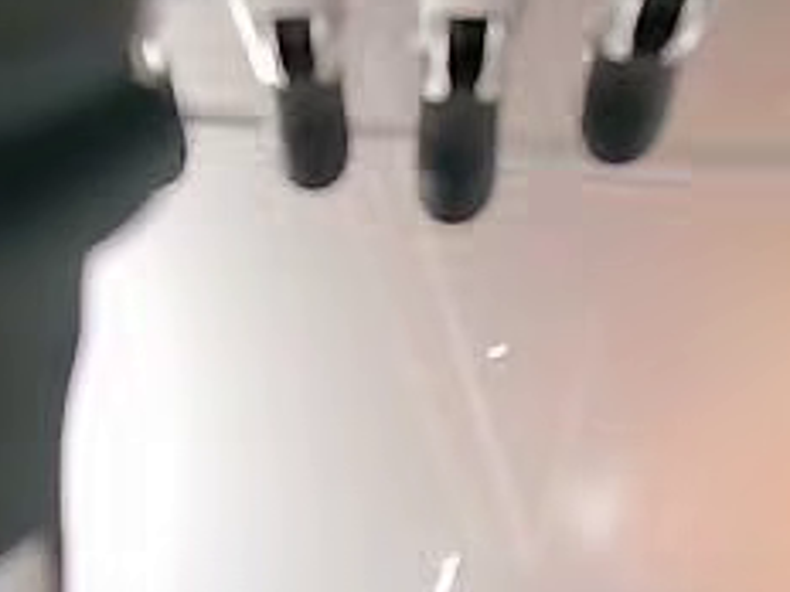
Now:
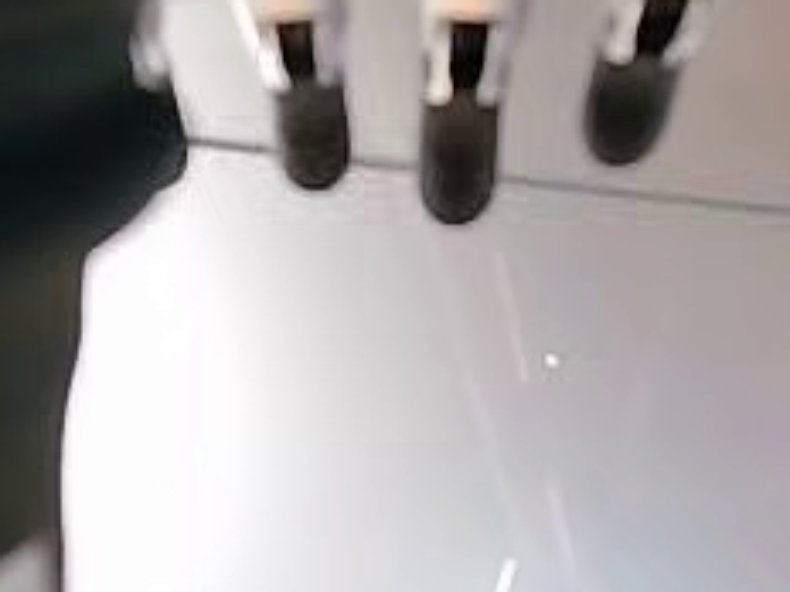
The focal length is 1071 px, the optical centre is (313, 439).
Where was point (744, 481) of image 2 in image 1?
[601, 471]
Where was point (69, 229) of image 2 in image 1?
on the gripper
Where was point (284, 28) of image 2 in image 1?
on the gripper
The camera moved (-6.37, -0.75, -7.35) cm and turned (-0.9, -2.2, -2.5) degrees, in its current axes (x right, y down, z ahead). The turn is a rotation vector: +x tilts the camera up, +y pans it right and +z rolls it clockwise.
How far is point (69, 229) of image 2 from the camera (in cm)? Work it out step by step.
Match in image 1: it moves with the camera, so can't triangulate
Depth ≈ 6.2 cm
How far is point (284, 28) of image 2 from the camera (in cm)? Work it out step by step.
Match in image 1: it moves with the camera, so can't triangulate
Depth ≈ 15.4 cm
